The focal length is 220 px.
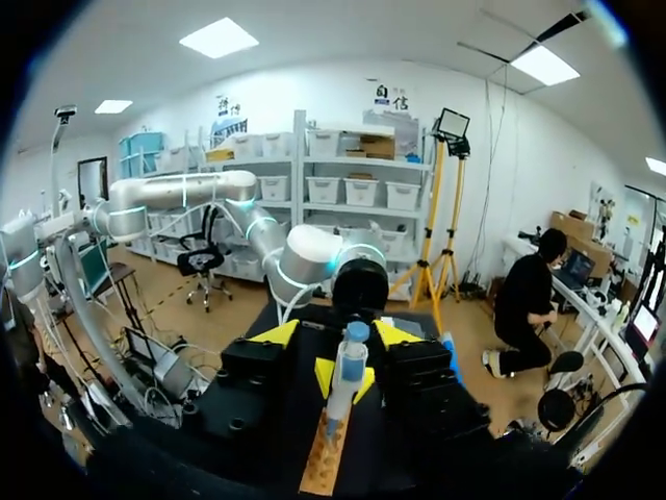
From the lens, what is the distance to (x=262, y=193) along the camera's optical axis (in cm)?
197.2

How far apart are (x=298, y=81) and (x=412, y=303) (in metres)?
2.71

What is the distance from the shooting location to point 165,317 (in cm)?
158.8

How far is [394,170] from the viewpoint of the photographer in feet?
6.91

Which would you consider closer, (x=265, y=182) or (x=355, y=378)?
(x=355, y=378)

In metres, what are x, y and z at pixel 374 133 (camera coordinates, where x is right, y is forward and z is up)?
(0.325, 1.759, 0.964)

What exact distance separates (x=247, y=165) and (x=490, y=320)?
10.474 ft

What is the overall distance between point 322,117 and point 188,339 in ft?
8.29

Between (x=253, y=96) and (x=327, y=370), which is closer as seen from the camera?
(x=327, y=370)

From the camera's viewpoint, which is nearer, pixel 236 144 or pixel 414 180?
pixel 236 144

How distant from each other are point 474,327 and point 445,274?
0.62 meters

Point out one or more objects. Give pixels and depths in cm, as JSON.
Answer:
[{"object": "pipette", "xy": [347, 376], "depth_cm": 14.2}]

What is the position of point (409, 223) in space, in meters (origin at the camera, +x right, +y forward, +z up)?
(0.774, 2.266, 0.210)

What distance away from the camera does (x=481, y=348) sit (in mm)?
1454

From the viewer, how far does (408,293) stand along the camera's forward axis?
2107 mm

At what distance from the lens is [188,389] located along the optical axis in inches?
34.73

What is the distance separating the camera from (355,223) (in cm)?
204.4

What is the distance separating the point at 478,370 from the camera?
1242mm
